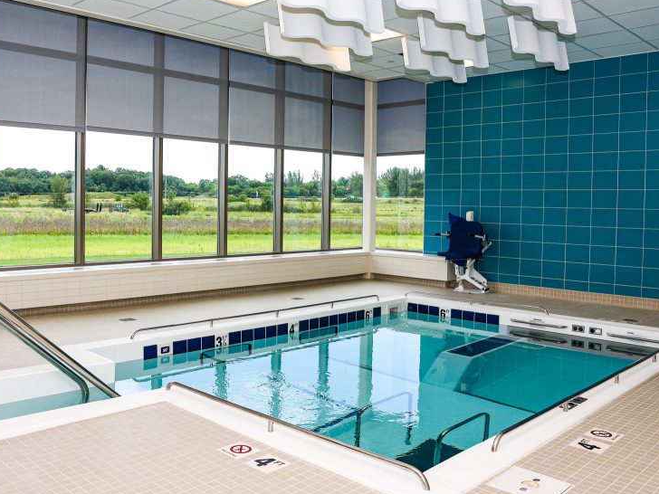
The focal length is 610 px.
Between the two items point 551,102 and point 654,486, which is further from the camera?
point 551,102

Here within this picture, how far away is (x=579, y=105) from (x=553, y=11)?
11.5 feet

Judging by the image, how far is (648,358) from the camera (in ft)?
15.8

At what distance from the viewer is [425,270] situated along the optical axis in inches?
364

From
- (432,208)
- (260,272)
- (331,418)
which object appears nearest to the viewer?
(331,418)

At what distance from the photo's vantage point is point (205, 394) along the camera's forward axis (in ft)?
11.2

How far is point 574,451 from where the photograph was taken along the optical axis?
10.1 feet

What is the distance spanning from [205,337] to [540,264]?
5.00m

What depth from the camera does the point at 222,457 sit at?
2.76 m

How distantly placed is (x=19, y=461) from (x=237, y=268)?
5.26 m

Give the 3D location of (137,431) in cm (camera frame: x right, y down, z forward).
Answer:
(-96, 91, 301)

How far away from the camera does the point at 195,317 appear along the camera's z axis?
20.3 feet

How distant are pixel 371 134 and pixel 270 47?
4.42 metres

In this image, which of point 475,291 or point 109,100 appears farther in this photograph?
point 475,291

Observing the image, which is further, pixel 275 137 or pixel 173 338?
pixel 275 137

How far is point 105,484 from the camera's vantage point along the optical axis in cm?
245

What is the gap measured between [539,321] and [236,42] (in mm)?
4760

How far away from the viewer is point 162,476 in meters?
2.55

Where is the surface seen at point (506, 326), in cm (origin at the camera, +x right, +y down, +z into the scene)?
(200, 90, 722)

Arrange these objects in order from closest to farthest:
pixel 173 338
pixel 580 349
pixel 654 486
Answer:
pixel 654 486
pixel 173 338
pixel 580 349

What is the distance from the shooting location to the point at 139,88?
276 inches

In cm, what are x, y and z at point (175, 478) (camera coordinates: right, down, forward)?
(-64, 96, 254)

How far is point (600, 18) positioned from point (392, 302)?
3.83 meters
